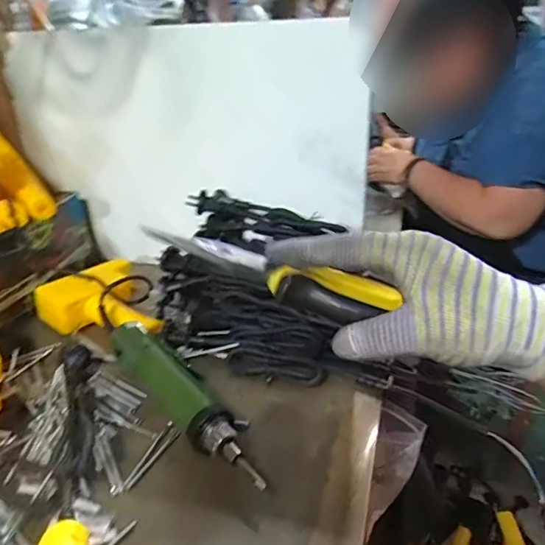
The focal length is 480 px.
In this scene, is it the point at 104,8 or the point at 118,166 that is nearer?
the point at 118,166

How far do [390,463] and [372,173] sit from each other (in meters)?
0.672

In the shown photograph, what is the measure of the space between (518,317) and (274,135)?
0.429 metres

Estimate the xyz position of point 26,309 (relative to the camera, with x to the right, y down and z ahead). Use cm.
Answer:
(-30.7, 4.7, 60.1)

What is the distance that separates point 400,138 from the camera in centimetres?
122.1

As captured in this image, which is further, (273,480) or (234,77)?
(234,77)

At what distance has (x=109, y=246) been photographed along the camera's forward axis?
2.426 ft

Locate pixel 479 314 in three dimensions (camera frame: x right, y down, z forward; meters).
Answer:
(0.113, 0.023, 0.262)

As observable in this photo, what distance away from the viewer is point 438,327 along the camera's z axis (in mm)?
261

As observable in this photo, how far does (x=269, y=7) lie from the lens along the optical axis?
1446 mm

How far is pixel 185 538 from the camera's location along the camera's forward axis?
34.2cm

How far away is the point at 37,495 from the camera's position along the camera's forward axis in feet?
1.222

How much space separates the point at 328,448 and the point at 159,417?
15.6 cm

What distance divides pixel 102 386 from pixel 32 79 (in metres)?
0.434

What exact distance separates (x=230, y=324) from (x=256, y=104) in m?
0.279

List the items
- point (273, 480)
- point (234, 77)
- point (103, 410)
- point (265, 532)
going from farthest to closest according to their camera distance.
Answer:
point (234, 77) > point (103, 410) > point (273, 480) > point (265, 532)

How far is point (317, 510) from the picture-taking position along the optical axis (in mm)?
360

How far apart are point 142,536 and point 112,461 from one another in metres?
0.080

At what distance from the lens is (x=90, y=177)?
0.692 m

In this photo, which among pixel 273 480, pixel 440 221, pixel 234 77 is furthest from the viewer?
pixel 440 221

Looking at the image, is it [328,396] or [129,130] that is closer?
[328,396]

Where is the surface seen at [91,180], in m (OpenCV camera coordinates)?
(-0.261, -0.132, 0.692)

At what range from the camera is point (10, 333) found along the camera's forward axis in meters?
0.588
